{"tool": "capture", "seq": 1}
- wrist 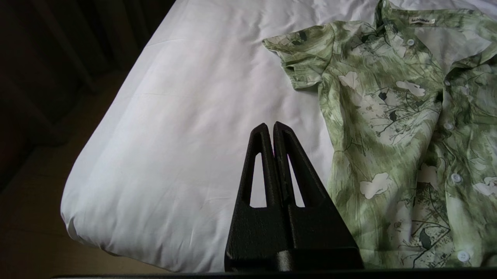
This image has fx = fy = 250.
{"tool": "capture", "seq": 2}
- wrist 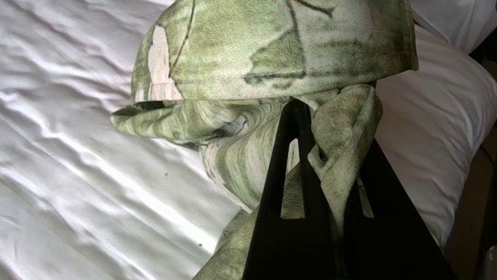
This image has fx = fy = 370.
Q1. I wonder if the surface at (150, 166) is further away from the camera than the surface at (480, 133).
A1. no

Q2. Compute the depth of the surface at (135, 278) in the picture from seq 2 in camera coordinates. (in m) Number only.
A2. 0.387

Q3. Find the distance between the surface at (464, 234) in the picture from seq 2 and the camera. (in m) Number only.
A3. 0.493

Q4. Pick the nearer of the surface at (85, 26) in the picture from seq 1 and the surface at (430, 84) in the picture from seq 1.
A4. surface at (430, 84) in the picture from seq 1

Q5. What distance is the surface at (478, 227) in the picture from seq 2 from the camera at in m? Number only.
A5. 0.496

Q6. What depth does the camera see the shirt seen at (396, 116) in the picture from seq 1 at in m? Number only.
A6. 0.417

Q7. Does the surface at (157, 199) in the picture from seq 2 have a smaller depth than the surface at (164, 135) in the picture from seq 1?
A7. no

